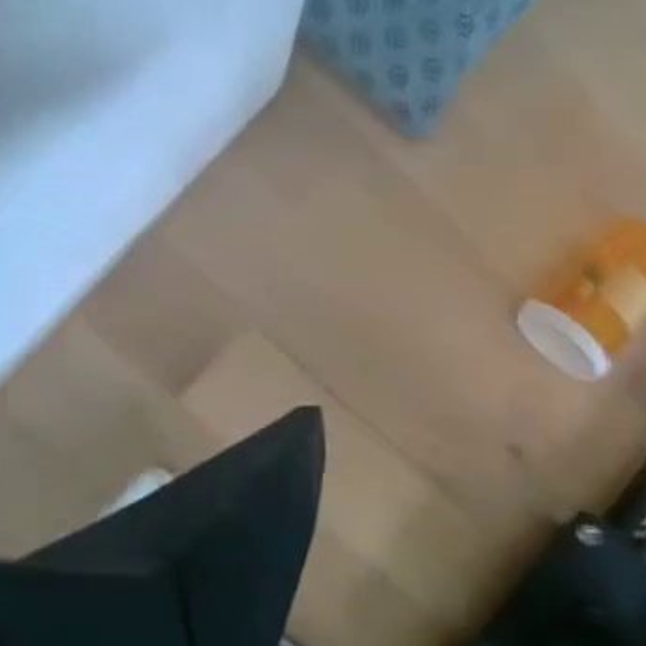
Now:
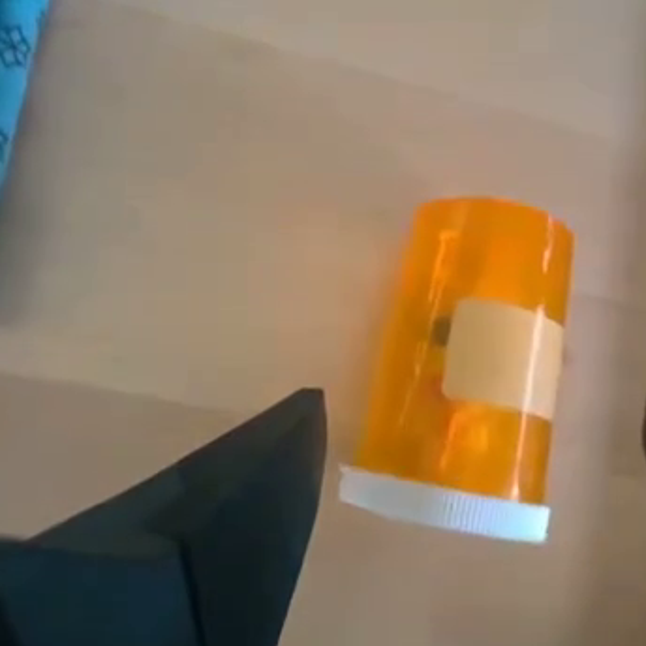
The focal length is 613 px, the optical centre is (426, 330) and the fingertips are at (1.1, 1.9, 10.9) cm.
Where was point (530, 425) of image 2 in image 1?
[622, 329]
